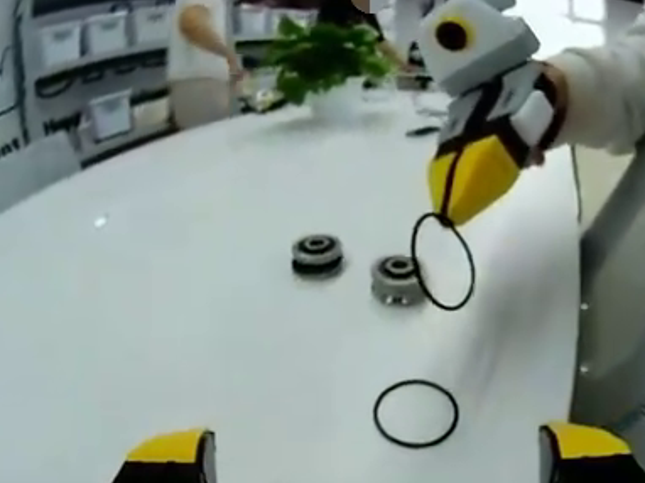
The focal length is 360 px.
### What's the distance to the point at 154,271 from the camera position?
It's 12.5 in away.

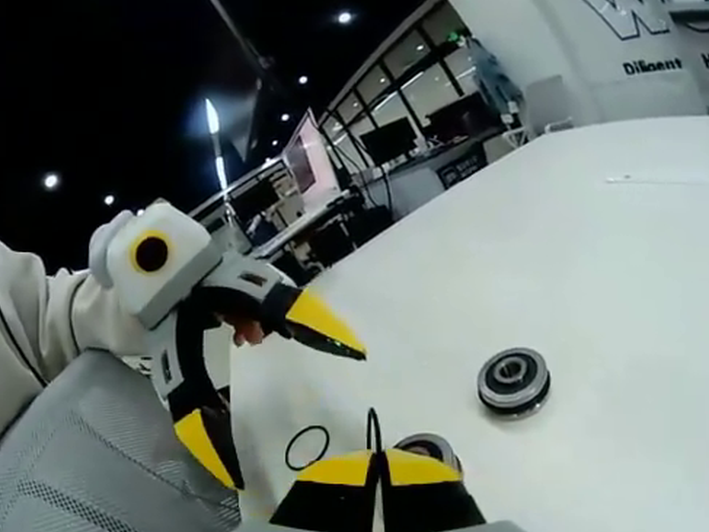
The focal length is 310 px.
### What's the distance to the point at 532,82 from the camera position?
It's 68.8 in away.

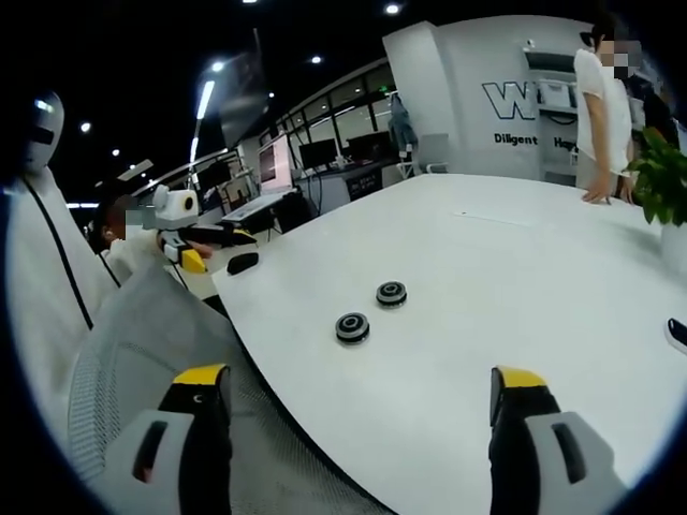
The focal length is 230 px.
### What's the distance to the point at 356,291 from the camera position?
It's 14.5 in away.

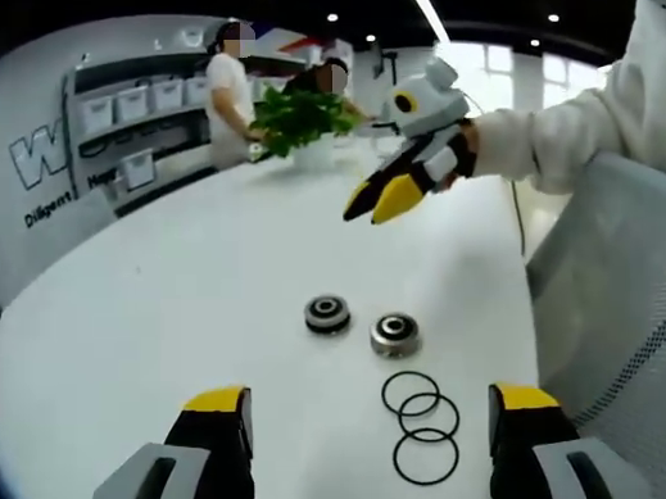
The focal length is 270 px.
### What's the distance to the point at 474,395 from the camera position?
It's 6.5 in away.

